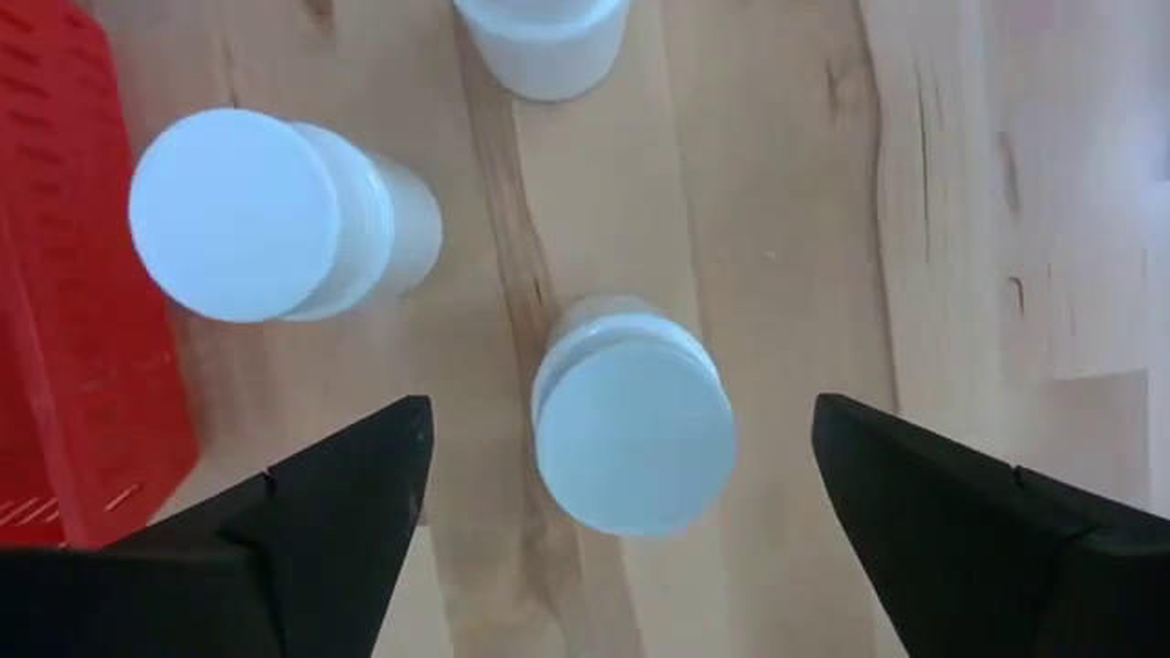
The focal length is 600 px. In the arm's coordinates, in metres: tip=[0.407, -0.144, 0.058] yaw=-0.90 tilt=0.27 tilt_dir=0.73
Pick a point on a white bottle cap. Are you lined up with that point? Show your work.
White bottle cap: pixel (633, 435)
Where the gripper would land: (639, 425)
Error right in the image ≈ -0.001 m
Error up in the image ≈ -0.002 m
Image right, in the arm's axes = (cos(yaw), sin(yaw)) = (cos(-0.90), sin(-0.90)) = (0.622, -0.783)
Image up, in the arm's axes = (-sin(yaw), cos(yaw)) = (0.783, 0.622)
Move = error right · image right + error up · image up = -0.001 · (0.622, -0.783) + (-0.002) · (0.783, 0.622) = (-0.002, 0.000) m
Target = tip + move = (0.407, -0.144) + (-0.002, 0.000) = (0.405, -0.144) m
Distance to move = √((-0.002)² + 0.000²) = 0.002 m
Lined up (within 0.02 m)? 0.002 < 0.02, so yes
